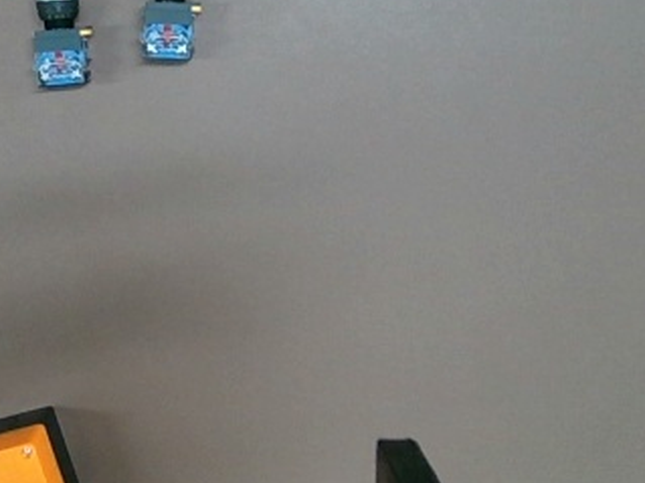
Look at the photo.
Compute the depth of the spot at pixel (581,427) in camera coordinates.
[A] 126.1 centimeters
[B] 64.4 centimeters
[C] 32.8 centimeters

[B] 64.4 centimeters

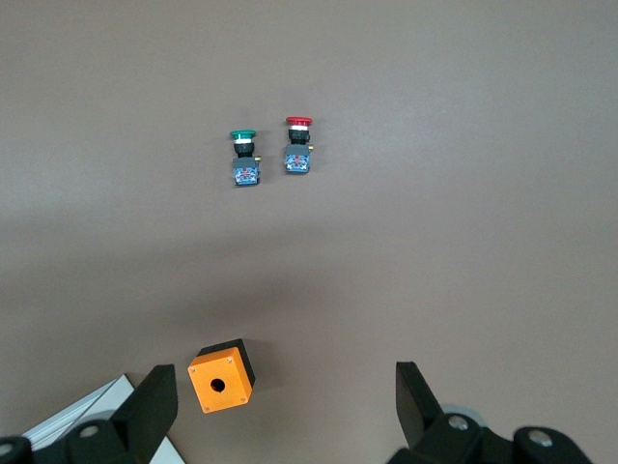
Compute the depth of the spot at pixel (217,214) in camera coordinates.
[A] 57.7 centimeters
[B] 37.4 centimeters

[A] 57.7 centimeters

